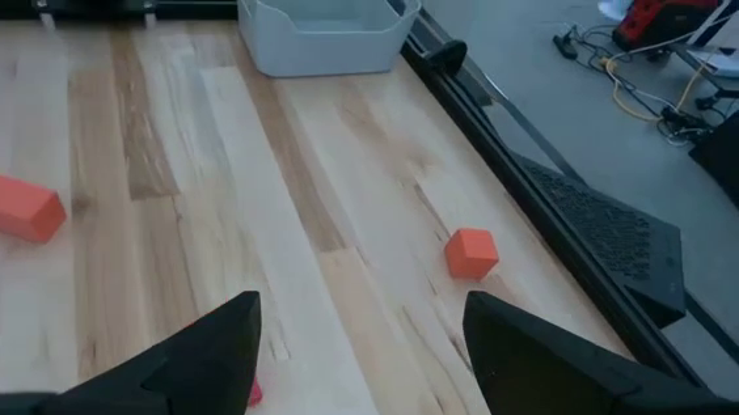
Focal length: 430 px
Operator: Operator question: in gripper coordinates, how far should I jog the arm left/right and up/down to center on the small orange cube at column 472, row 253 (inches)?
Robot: right: 4.2; down: 3.0
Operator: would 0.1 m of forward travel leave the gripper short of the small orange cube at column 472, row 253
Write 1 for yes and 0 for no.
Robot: 1
